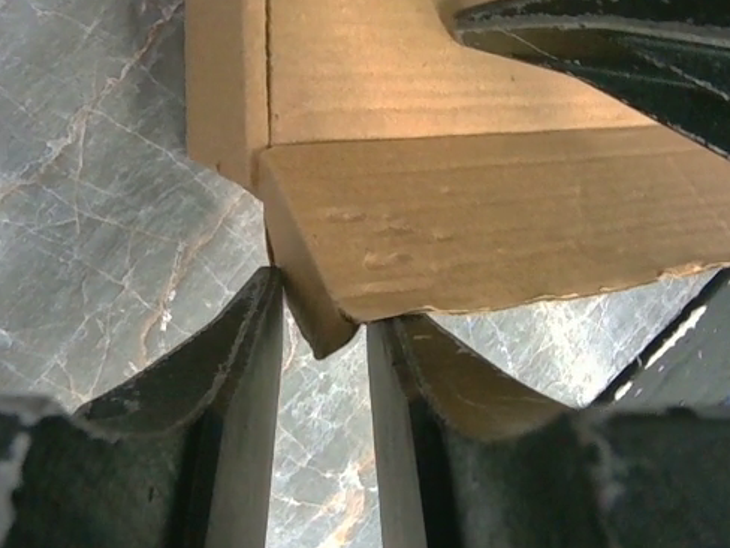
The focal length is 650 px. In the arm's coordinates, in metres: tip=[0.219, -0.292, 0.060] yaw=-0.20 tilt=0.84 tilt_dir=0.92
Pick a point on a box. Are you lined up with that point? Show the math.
Box: pixel (467, 187)
Going straight down, the gripper lands at: (248, 236)
Error right in the image ≈ 0.027 m
Error up in the image ≈ 0.022 m
Image right, in the arm's axes = (cos(yaw), sin(yaw)) = (cos(-0.20), sin(-0.20)) = (0.980, -0.199)
Image up, in the arm's axes = (-sin(yaw), cos(yaw)) = (0.199, 0.980)
Move = error right × image right + error up × image up = 0.027 × (0.980, -0.199) + 0.022 × (0.199, 0.980) = (0.031, 0.016) m
Goal = tip + move = (0.219, -0.292) + (0.031, 0.016) = (0.250, -0.276) m
Length of the move = √(0.031² + 0.016²) = 0.035 m
Lined up (within 0.02 m)? 0.035 ≥ 0.02, so no
